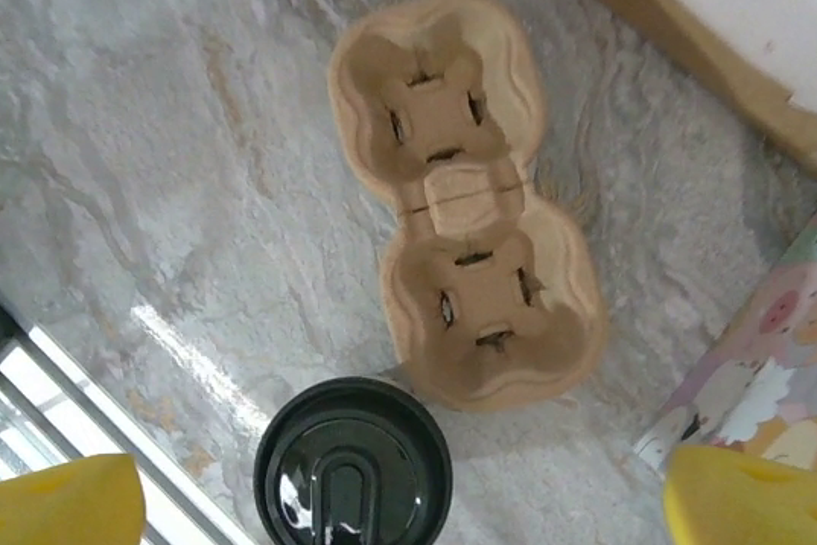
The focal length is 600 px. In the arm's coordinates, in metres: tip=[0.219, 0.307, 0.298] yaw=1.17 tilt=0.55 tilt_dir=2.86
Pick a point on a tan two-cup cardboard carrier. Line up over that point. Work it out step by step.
Tan two-cup cardboard carrier: pixel (464, 238)
Spot straight below the gripper: (431, 366)
Offset right in the image: about 0.018 m
Offset up in the image: about 0.064 m
Image right, in the arm's axes = (cos(yaw), sin(yaw)) = (cos(1.17), sin(1.17)) = (0.390, 0.921)
Image up, in the arm's axes = (-sin(yaw), cos(yaw)) = (-0.921, 0.390)
Move = offset right * image right + offset up * image up = 0.018 * (0.390, 0.921) + 0.064 * (-0.921, 0.390) = (-0.052, 0.042) m
Goal = tip + move = (0.219, 0.307) + (-0.052, 0.042) = (0.167, 0.349) m
Length of the move = sqrt((-0.052)^2 + 0.042^2) = 0.067 m
Lined up before the move (within 0.02 m)? 0.067 >= 0.02, so no
